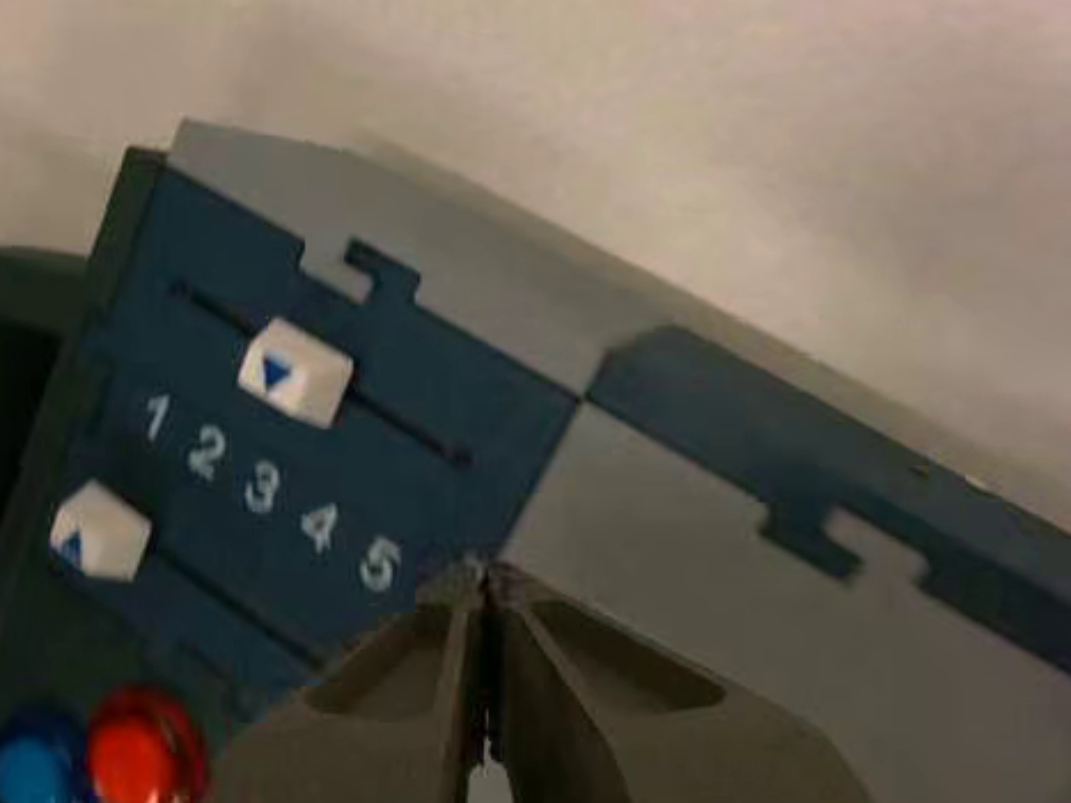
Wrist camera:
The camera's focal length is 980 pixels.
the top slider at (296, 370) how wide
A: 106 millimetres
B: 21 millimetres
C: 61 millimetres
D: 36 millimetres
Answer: B
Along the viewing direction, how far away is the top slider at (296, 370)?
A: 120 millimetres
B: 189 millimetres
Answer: B
